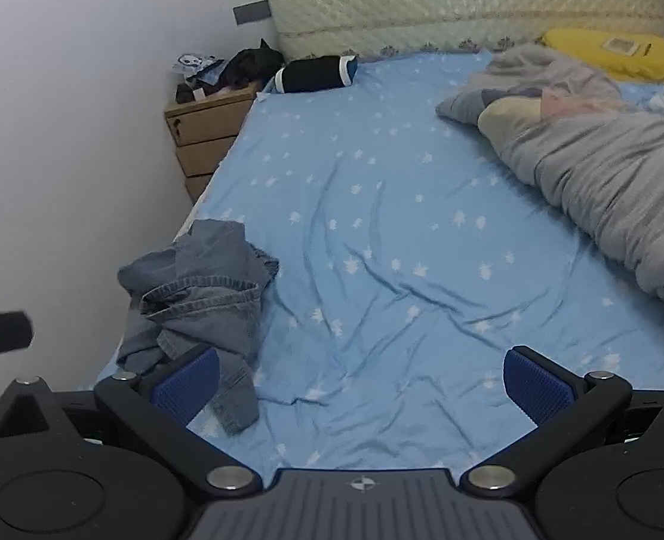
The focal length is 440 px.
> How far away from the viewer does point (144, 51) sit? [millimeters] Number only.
1438
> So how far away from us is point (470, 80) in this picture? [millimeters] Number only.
1257
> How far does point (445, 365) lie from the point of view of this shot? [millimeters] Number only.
614
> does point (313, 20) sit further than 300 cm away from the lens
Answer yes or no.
no
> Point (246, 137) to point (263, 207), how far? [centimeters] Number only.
42.4
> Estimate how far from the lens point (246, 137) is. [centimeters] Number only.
131.8
